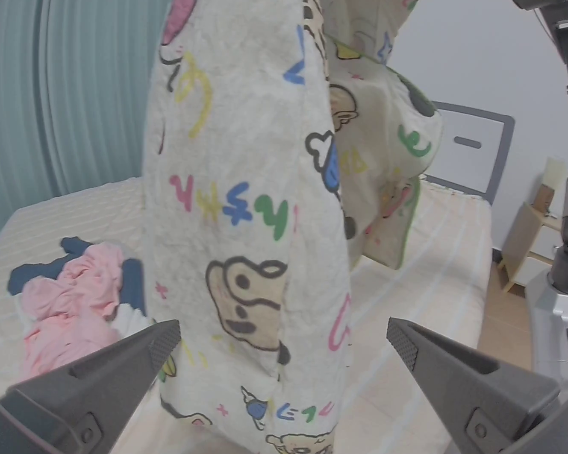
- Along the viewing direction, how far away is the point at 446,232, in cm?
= 61.7
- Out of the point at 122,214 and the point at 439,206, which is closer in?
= point at 122,214
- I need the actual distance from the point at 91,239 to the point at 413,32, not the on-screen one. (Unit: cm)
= 183.0
